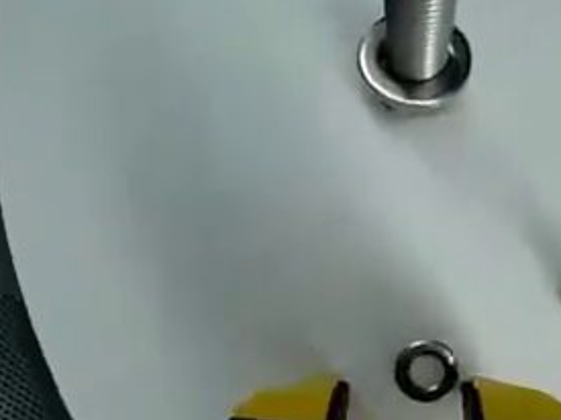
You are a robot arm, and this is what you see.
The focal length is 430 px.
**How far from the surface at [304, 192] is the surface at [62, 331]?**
116 millimeters

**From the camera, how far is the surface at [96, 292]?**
157 millimeters

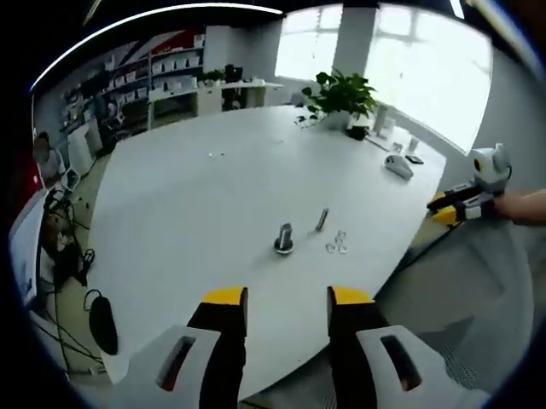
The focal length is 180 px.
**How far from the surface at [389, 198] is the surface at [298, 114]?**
881 millimeters

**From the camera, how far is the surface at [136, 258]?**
262 millimeters

